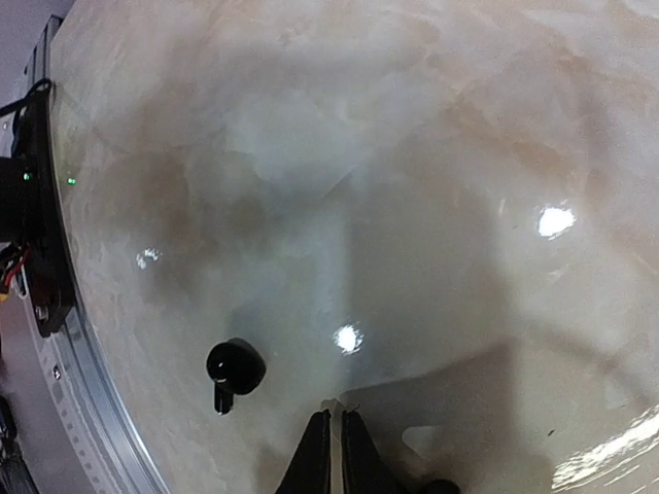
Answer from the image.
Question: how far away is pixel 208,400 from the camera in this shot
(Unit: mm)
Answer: It's roughly 121 mm from the lens.

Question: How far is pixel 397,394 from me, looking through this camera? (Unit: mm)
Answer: Looks like 89 mm.

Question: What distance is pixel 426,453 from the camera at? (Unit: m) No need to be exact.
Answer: Approximately 0.09 m.

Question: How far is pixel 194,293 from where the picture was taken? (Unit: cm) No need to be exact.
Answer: That's 12 cm.

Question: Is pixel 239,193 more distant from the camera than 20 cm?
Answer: No

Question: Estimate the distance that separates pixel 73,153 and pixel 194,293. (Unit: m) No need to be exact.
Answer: ~0.14 m

